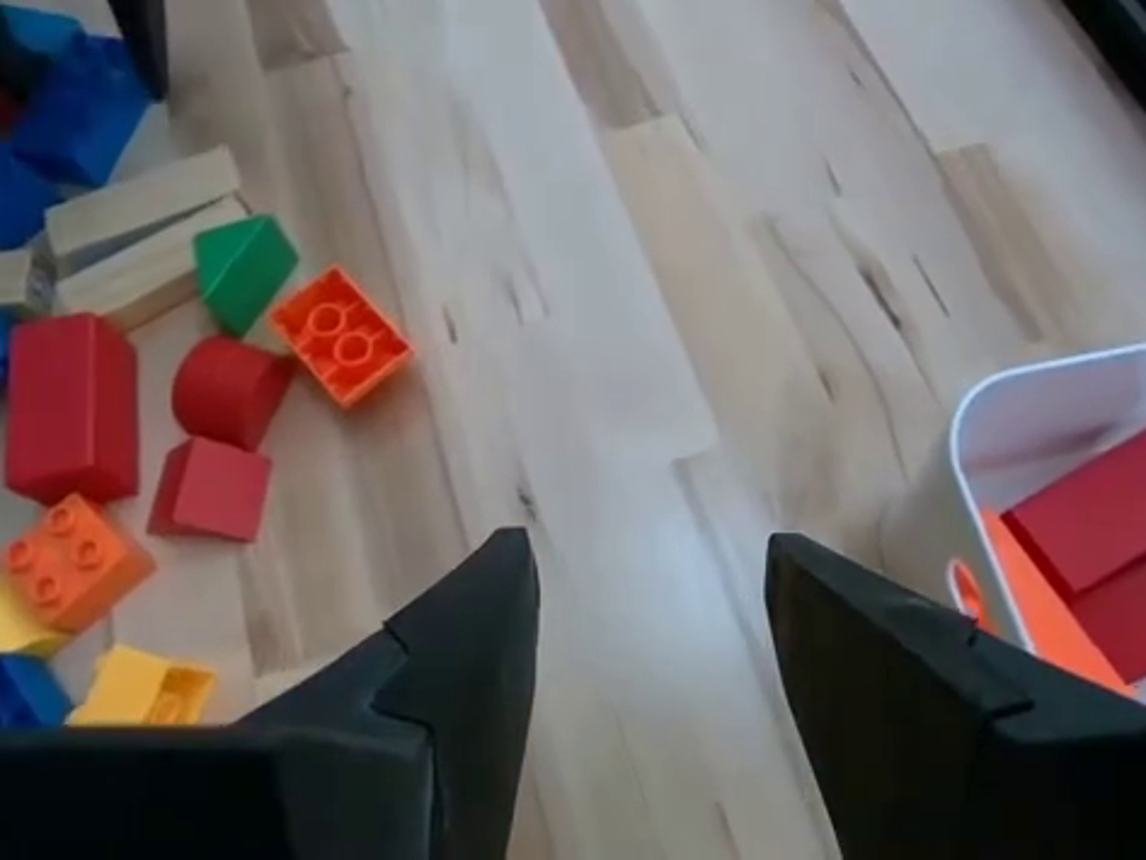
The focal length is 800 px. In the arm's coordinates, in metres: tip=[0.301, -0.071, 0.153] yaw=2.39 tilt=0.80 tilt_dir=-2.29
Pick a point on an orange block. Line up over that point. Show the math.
Orange block: pixel (73, 565)
Going straight down, the gripper lands at: (634, 698)
Gap right in the picture ~ -0.179 m
Gap up in the picture ~ 0.038 m
Picture right, in the arm's axes = (cos(yaw), sin(yaw)) = (cos(2.39), sin(2.39)) = (-0.731, 0.683)
Picture up, in the arm's axes = (-sin(yaw), cos(yaw)) = (-0.683, -0.731)
Move = gap right * picture right + gap up * picture up = -0.179 * (-0.731, 0.683) + 0.038 * (-0.683, -0.731) = (0.105, -0.150) m
New position = tip + move = (0.301, -0.071) + (0.105, -0.150) = (0.406, -0.221) m
Distance to move = sqrt(0.105**2 + (-0.150)**2) = 0.183 m
Lined up before moving (within 0.02 m)? 0.183 >= 0.02, so no
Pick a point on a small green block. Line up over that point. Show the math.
Small green block: pixel (245, 255)
Going straight down, the gripper lands at: (634, 698)
Gap right in the picture ~ -0.139 m
Gap up in the picture ~ 0.150 m
Picture right, in the arm's axes = (cos(yaw), sin(yaw)) = (cos(2.39), sin(2.39)) = (-0.731, 0.683)
Picture up, in the arm's axes = (-sin(yaw), cos(yaw)) = (-0.683, -0.731)
Move = gap right * picture right + gap up * picture up = -0.139 * (-0.731, 0.683) + 0.150 * (-0.683, -0.731) = (-0.001, -0.205) m
New position = tip + move = (0.301, -0.071) + (-0.001, -0.205) = (0.300, -0.276) m
Distance to move = sqrt((-0.001)**2 + (-0.205)**2) = 0.205 m
Lined up before moving (within 0.02 m)? 0.205 >= 0.02, so no
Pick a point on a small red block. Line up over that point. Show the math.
Small red block: pixel (214, 485)
Going straight down, the gripper lands at: (634, 698)
Gap right in the picture ~ -0.141 m
Gap up in the picture ~ 0.066 m
Picture right, in the arm's axes = (cos(yaw), sin(yaw)) = (cos(2.39), sin(2.39)) = (-0.731, 0.683)
Picture up, in the arm's axes = (-sin(yaw), cos(yaw)) = (-0.683, -0.731)
Move = gap right * picture right + gap up * picture up = -0.141 * (-0.731, 0.683) + 0.066 * (-0.683, -0.731) = (0.058, -0.145) m
New position = tip + move = (0.301, -0.071) + (0.058, -0.145) = (0.359, -0.216) m
Distance to move = sqrt(0.058**2 + (-0.145)**2) = 0.156 m
Lined up before moving (within 0.02 m)? 0.156 >= 0.02, so no
